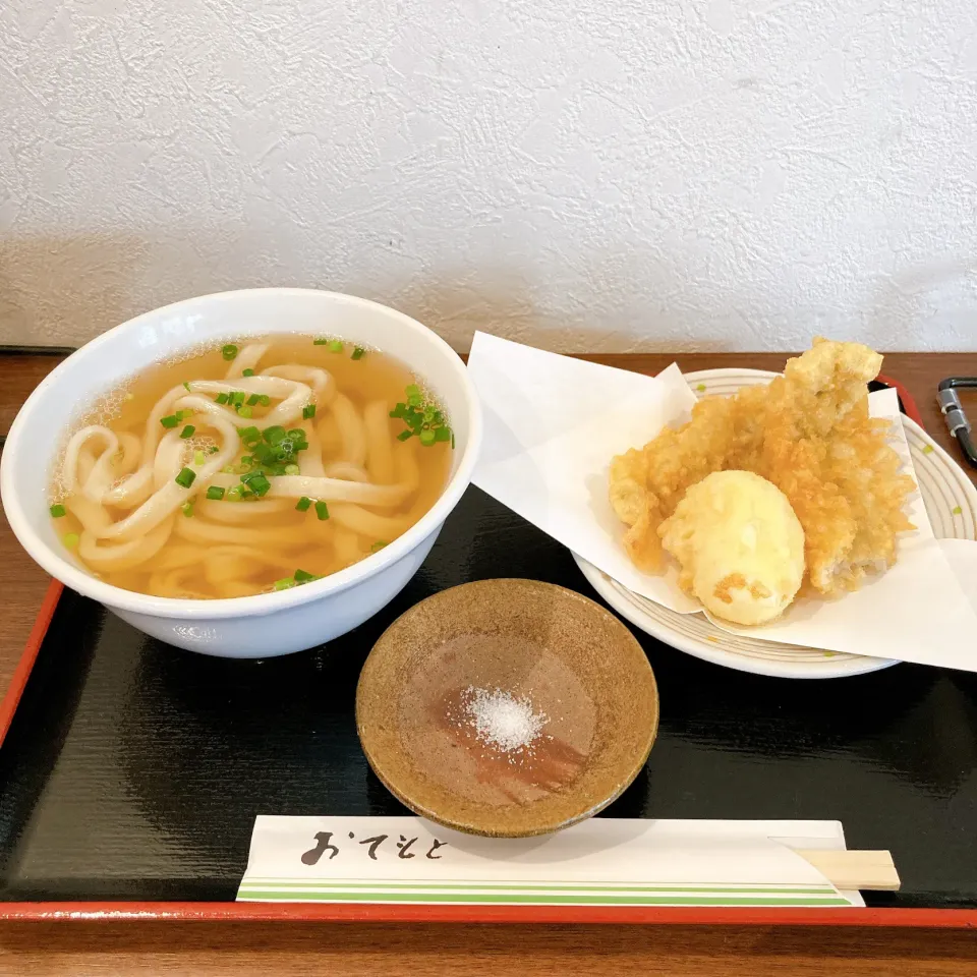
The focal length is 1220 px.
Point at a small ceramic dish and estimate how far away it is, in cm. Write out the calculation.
Position in the image: (507, 708)
Edges: (356, 710), (657, 706)
Size in pixels = √((657 − 356)² + (710 − 706)²) = 301 px
Physical size ≈ 9.8 cm
Depth = focal length × physical size ÷ size in pixels = 1220 × 9.8 ÷ 301 = 39.7 cm
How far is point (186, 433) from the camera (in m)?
0.447
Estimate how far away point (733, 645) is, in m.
0.418
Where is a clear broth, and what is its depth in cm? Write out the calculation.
Position in the image: (259, 525)
Edges: (57, 531), (451, 443)
Size in pixels = √((451 − 57)² + (531 − 443)²) = 404 px
Physical size ≈ 14.2 cm
Depth = focal length × physical size ÷ size in pixels = 1220 × 14.2 ÷ 404 = 42.9 cm
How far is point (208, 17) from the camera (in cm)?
45.0
